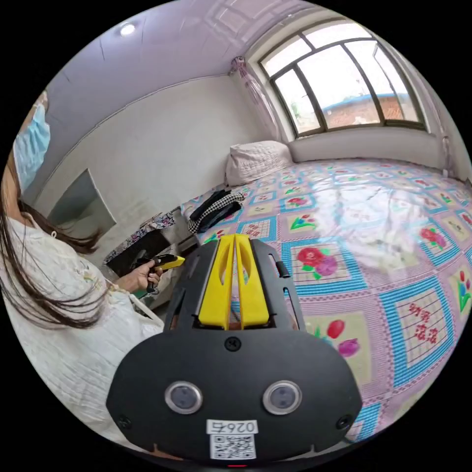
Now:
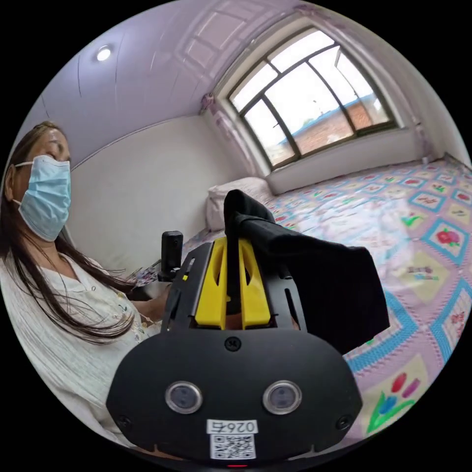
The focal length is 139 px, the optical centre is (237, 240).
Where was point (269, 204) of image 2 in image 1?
[286, 169]
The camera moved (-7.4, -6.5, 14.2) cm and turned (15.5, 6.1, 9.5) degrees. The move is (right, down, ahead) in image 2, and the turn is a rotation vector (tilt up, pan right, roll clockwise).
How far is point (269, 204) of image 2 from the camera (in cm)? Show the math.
In image 1: (286, 169)
Lens distortion: too large to triangulate
Depth ≈ 174.9 cm
